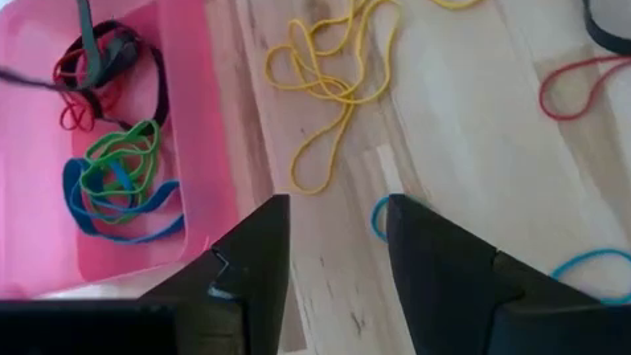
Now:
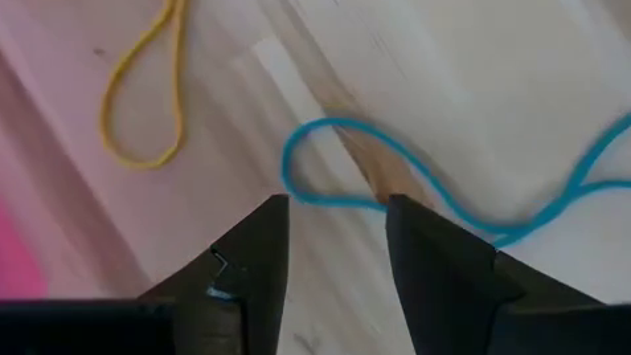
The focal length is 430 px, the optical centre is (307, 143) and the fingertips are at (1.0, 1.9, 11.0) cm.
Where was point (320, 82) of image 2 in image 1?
[407, 174]
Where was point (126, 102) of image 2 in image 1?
[306, 159]
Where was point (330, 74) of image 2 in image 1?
[413, 171]
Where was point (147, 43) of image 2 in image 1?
[325, 132]
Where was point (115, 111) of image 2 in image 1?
[299, 163]
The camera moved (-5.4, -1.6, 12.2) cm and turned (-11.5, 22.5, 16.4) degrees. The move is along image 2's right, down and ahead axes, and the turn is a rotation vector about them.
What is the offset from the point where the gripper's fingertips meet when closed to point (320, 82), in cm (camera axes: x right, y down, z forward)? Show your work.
Same point in image 1: (407, 174)
Lens distortion: small
With the camera's turn undone = (407, 174) rotated by (11.5, -22.5, -16.4) degrees = (230, 82)
Shift in x = 230 - 320 = -90 px
Pixels from centre = 230 - 307 = -77 px
Depth = (focal length × move right - pixels from centre × move ahead) / shift = (430 × (-5.4) - (-77) × 12.2) / (-90) = (-2322 - (-939.4)) / (-90) = -1382.6 / (-90) = 15.4 cm
Right of the camera = (x - centre x) × depth / focal length = (320 - 307) × 15.4 / 430 = 0.5 cm
Down from the camera = (y - centre y) × depth / focal length = (82 - 143) × 15.4 / 430 = -2.2 cm
From the fingertips = (right, down, depth) - fingertips = (0.5, -2.2, 15.4) - (1.0, 1.9, 11.0) = (-0.5, -4.1, 4.4) cm
If I closed now, would that point be between the fingertips? no
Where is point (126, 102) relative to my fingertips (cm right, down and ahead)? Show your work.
Same point in image 1: (306, 159)
Lens distortion: small
With the camera's turn undone = (306, 159) rotated by (11.5, -22.5, -16.4) degrees = (120, 95)
Shift in y = 95 - 102 = -7 px, too small to triangulate
Depth ≈ 15.7 cm
Right of the camera = (x - centre x) × depth / focal length = (126 - 307) × 15.7 / 430 = -6.6 cm
Down from the camera = (y - centre y) × depth / focal length = (102 - 143) × 15.7 / 430 = -1.5 cm
From the fingertips = (right, down, depth) - fingertips = (-6.6, -1.5, 15.7) - (1.0, 1.9, 11.0) = (-7.6, -3.4, 4.7) cm
If I closed now, would that point be between the fingertips? no
